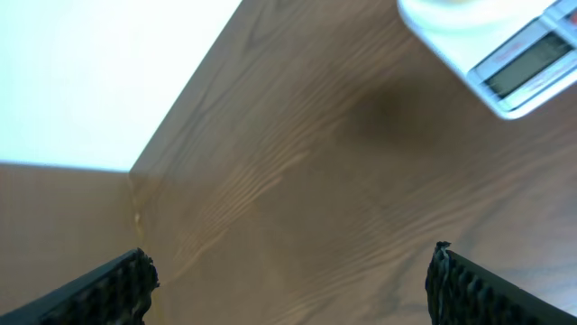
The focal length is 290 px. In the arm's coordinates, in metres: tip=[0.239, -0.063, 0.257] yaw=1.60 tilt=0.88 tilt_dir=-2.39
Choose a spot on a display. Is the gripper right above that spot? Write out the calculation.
Display: at (552, 48)
Spot straight below the gripper: (448, 229)
Error right in the picture ≈ 0.096 m
Error up in the picture ≈ 0.158 m
Picture right, in the arm's axes = (cos(yaw), sin(yaw)) = (cos(1.60), sin(1.60)) = (-0.029, 1.000)
Picture up, in the arm's axes = (-sin(yaw), cos(yaw)) = (-1.000, -0.029)
Move = error right * picture right + error up * picture up = 0.096 * (-0.029, 1.000) + 0.158 * (-1.000, -0.029) = (-0.161, 0.091) m
Target = tip + move = (0.239, -0.063) + (-0.161, 0.091) = (0.078, 0.028) m
Length of the move = sqrt((-0.161)^2 + 0.091^2) = 0.185 m
Lined up (within 0.02 m)? 0.185 >= 0.02, so no
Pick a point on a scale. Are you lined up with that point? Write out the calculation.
Scale: at (506, 48)
Spot straight below the gripper: (448, 229)
Error right in the picture ≈ 0.065 m
Error up in the picture ≈ 0.168 m
Picture right, in the arm's axes = (cos(yaw), sin(yaw)) = (cos(1.60), sin(1.60)) = (-0.029, 1.000)
Picture up, in the arm's axes = (-sin(yaw), cos(yaw)) = (-1.000, -0.029)
Move = error right * picture right + error up * picture up = 0.065 * (-0.029, 1.000) + 0.168 * (-1.000, -0.029) = (-0.170, 0.060) m
Target = tip + move = (0.239, -0.063) + (-0.170, 0.060) = (0.069, -0.003) m
Length of the move = sqrt((-0.170)^2 + 0.060^2) = 0.180 m
Lined up (within 0.02 m)? 0.180 >= 0.02, so no
